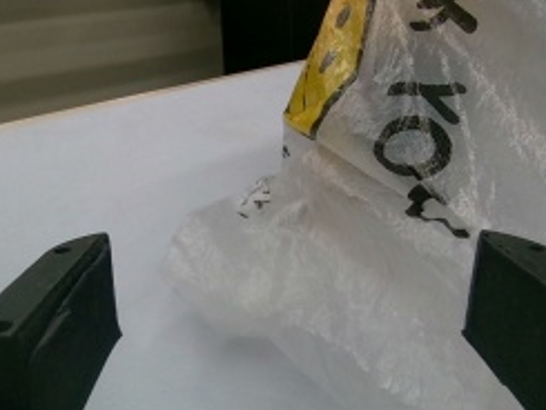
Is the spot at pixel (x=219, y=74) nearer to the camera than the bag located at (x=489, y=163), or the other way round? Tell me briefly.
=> Closer: the bag located at (x=489, y=163)
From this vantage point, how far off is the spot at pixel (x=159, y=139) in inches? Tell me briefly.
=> Its depth is about 16.7 inches.
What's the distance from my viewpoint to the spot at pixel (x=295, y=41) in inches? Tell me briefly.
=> It's about 61.5 inches away.
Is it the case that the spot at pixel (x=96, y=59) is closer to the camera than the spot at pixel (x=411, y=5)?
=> no
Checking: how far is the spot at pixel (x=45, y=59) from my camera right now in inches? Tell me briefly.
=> Looks like 59.1 inches.
